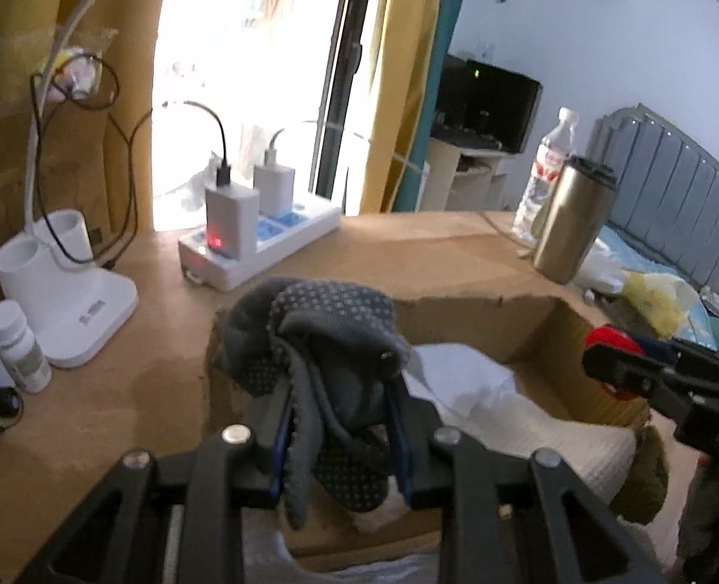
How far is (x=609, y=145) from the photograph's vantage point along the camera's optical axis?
1.473m

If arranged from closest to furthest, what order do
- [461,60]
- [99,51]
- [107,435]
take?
[107,435], [99,51], [461,60]

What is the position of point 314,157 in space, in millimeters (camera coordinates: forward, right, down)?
(1216, -170, -520)

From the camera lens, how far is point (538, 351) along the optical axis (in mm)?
264

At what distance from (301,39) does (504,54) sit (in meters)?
1.216

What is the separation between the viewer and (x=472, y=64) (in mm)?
1479

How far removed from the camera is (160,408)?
17.3cm

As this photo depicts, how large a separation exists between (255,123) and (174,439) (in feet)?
5.247

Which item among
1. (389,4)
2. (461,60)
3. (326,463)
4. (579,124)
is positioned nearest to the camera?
(326,463)

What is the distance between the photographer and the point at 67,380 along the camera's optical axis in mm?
159

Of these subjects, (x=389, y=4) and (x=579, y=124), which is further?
(x=579, y=124)

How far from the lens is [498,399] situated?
204 millimetres

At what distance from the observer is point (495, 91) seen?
147.6 cm

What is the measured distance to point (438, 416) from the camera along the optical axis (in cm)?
8.9

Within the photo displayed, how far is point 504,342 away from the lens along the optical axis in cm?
24.4

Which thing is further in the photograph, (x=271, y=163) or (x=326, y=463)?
(x=271, y=163)

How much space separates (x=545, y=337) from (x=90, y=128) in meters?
0.437

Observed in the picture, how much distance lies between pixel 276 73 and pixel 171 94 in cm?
50.7

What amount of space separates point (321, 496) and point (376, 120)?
928 mm

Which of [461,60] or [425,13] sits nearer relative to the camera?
[425,13]

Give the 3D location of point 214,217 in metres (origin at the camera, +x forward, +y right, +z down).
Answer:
(0.255, -0.120, -0.062)

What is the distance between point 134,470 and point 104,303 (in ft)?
0.704

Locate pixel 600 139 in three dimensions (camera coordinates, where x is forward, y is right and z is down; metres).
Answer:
(1.487, 1.484, -0.911)
